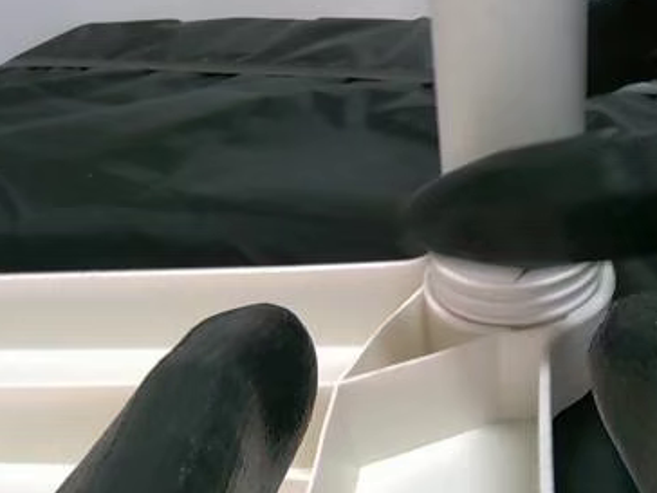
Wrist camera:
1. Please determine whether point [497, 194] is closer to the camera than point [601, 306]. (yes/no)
yes
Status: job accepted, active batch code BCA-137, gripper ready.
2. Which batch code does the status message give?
BCA-137
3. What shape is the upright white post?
It is a round, straight cylinder.
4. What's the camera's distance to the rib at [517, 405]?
7.1 in
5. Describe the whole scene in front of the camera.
Dark, rounded gripper fingers are close to the camera around a white plastic piece with raised walls and open compartments. A white tube stands upright at one corner of it. Behind it is a wrinkled dark sheet or cover, with a pale surface at the top.
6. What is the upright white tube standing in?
A socket in the white plastic piece
